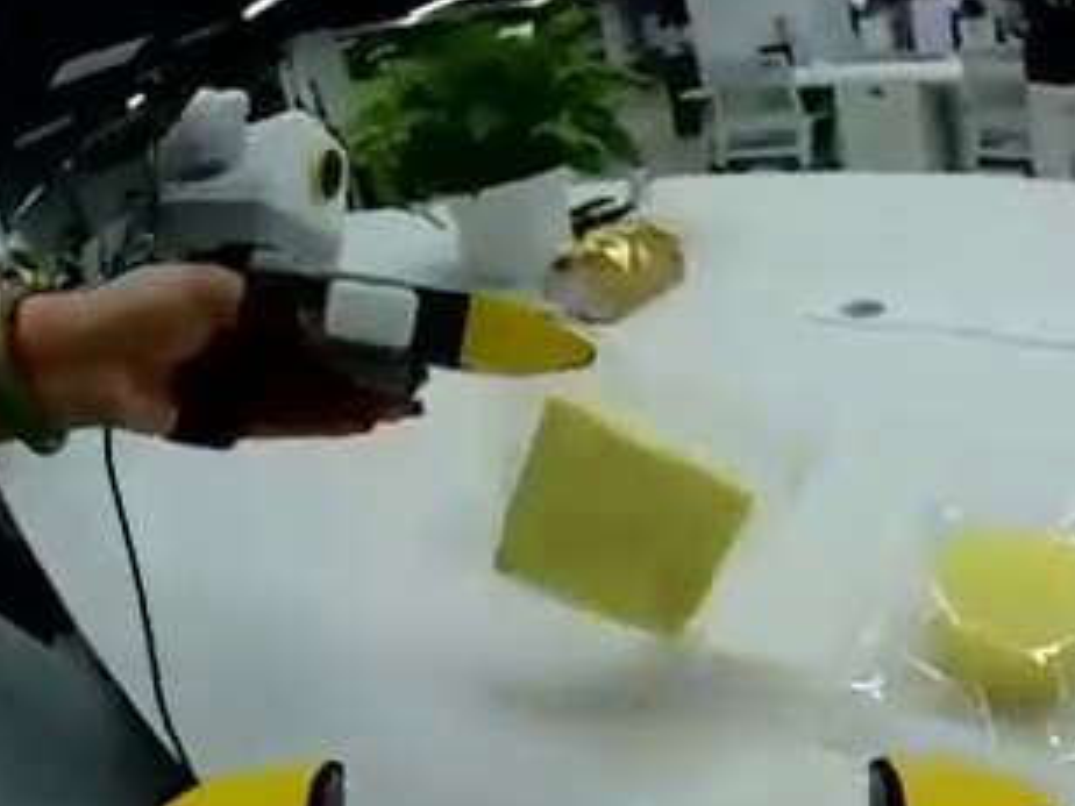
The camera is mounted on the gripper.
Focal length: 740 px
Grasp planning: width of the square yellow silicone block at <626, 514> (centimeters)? roughly 8.7 cm
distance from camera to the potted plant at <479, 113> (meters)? I'd estimate 0.708 m.
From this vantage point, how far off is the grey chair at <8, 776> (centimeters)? It's about 23.7 cm away.
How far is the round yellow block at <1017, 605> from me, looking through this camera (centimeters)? The round yellow block at <1017, 605> sits about 25.8 cm away.
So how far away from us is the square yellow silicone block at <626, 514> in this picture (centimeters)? That's 28.0 cm.
